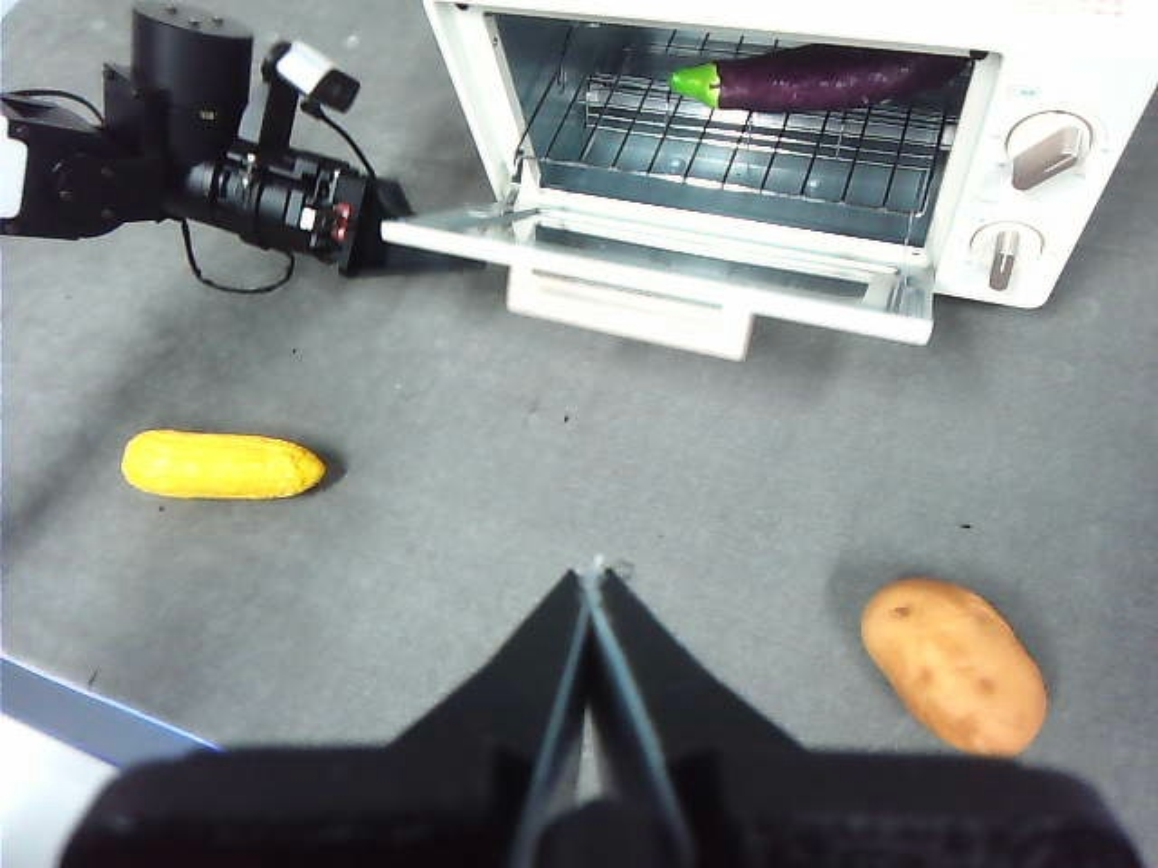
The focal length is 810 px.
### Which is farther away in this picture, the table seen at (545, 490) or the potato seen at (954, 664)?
The table

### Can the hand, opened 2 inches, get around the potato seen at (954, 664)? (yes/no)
No

